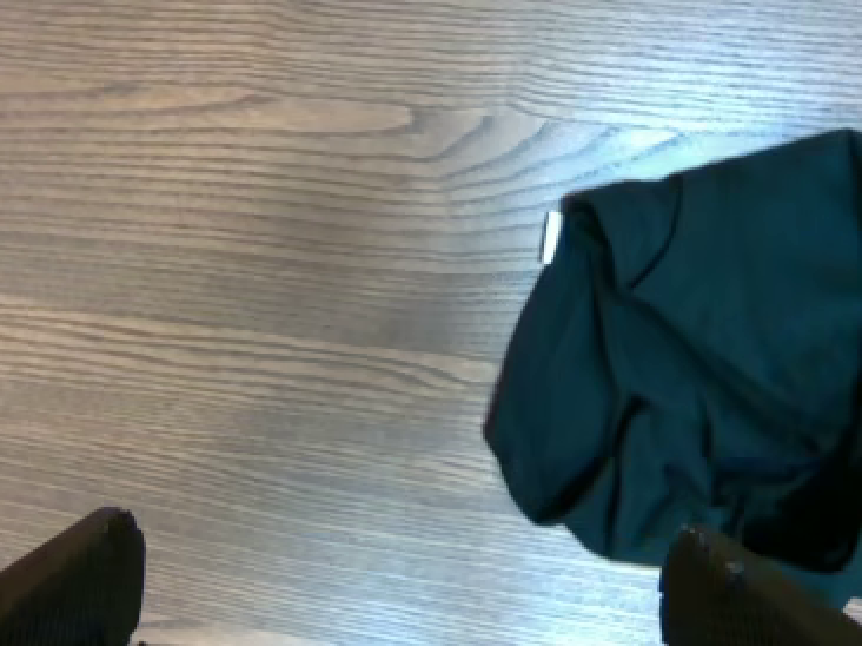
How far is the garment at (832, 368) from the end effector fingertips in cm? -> Roughly 33.1 centimeters
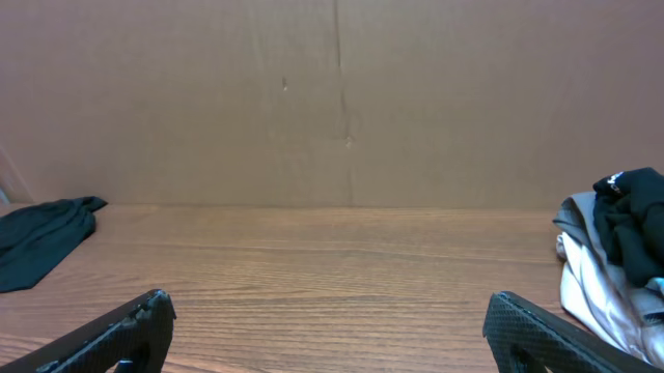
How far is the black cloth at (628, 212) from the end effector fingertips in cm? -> Roughly 37.3 centimeters
